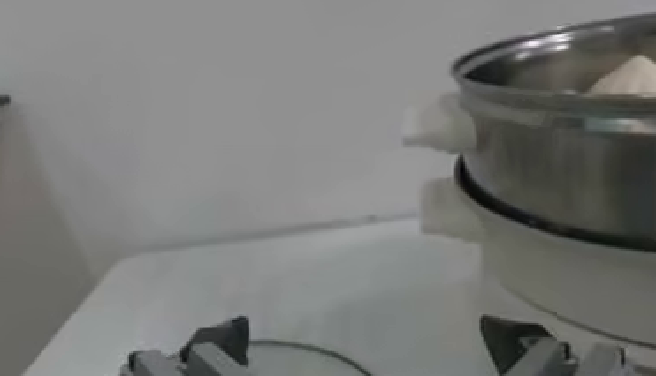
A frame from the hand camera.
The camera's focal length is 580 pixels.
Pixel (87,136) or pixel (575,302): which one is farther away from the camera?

The more distant is pixel (87,136).

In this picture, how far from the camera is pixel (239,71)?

Depth: 67.1 centimetres.

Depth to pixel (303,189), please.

About 71.4 centimetres from the camera.

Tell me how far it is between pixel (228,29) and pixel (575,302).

49.0 centimetres

